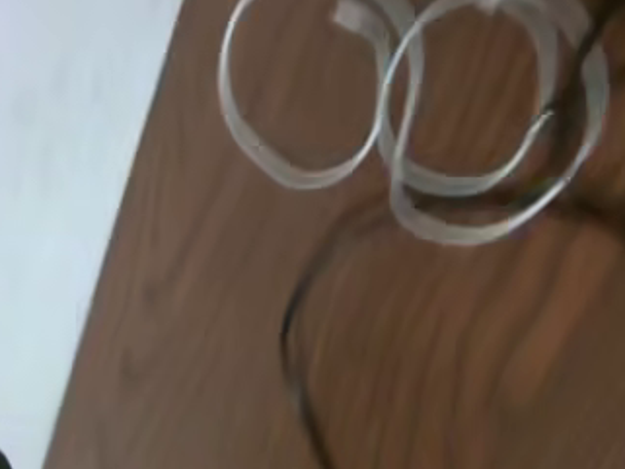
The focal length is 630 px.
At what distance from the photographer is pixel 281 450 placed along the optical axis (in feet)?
1.268

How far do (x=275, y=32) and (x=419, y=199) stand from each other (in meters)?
0.157

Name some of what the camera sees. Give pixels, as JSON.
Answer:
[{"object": "black cable", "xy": [308, 415]}, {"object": "thin white cable", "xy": [419, 104]}]

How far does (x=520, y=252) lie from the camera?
0.960ft

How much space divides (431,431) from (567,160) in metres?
0.147

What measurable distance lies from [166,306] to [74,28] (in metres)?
0.202

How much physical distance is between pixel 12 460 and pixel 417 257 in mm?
449

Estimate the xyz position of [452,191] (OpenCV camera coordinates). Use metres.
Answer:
(0.070, -0.021, 0.318)

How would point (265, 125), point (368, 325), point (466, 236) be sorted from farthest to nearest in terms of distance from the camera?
point (265, 125) > point (368, 325) > point (466, 236)

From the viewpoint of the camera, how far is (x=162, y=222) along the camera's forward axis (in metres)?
0.482

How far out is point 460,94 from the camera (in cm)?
31.9

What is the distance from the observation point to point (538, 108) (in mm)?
292

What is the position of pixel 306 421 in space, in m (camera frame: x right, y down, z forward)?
(-0.003, 0.112, 0.373)

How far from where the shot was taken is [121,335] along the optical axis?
1.681ft

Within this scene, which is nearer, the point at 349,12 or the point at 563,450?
the point at 563,450

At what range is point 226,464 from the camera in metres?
0.420

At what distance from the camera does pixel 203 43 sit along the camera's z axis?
0.460 m
